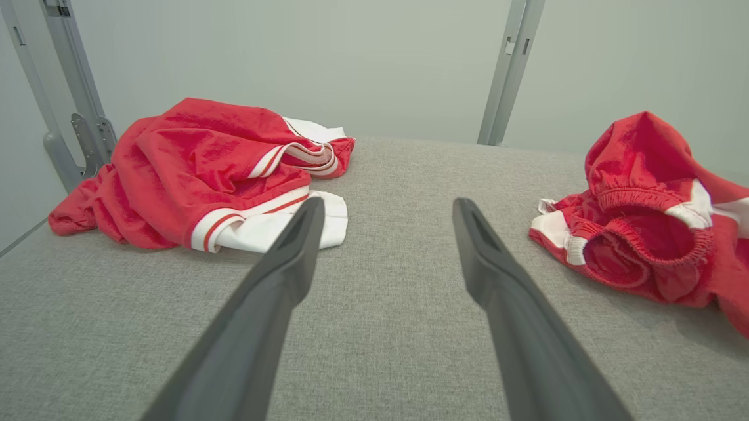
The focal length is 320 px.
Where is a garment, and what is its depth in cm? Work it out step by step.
Pixel: (675, 235)
Opposite edges: (648, 298), (732, 183)
Apparent span = √((732 − 648)² + (298 − 183)²) = 142 px
Physical span ≈ 10.2 cm
Depth = focal length × physical span / apparent span = 320 × 10.2 / 142 = 23.0 cm
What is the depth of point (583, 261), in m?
0.248
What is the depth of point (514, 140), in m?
0.852
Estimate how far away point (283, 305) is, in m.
0.074
